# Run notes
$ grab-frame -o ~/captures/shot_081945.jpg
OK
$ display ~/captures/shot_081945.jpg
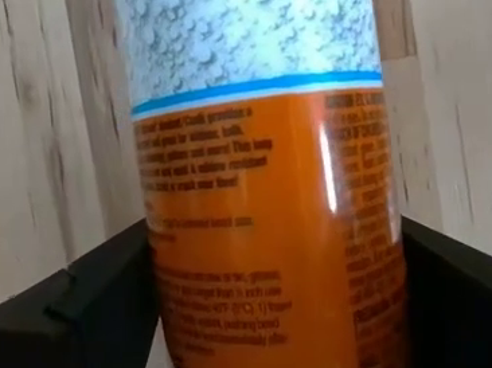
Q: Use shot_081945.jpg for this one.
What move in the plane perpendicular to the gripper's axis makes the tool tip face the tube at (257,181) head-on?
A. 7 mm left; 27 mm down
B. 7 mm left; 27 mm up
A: B
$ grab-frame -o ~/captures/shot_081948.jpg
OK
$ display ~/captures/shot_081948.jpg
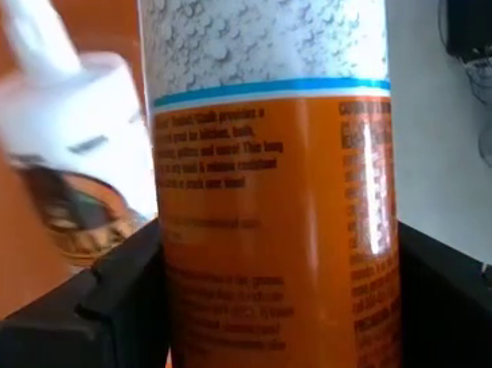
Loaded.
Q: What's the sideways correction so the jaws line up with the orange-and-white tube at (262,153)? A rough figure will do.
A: 6 mm left
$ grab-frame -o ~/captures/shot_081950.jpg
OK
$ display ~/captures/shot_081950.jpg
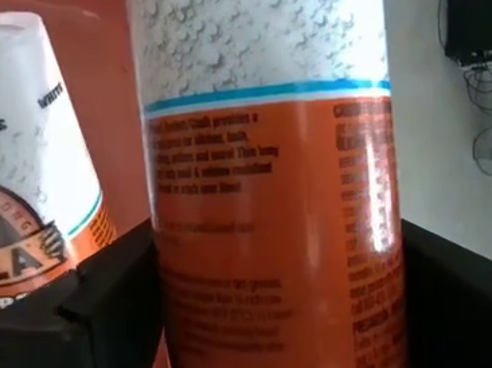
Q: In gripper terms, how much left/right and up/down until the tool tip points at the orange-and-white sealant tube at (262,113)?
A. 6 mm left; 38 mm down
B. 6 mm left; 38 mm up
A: B
